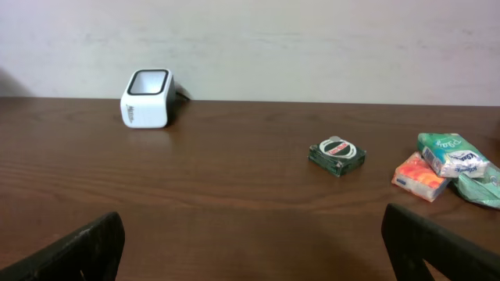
In the robot's view, is the dark green Zam-Buk box located at (x=336, y=154) wider than 1.7 inches? Return a boolean.
=> True
The dark green Zam-Buk box located at (x=336, y=154) doesn't move. Which way, right or left, does the green packet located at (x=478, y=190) need to travel in the image to reach it?
=> left
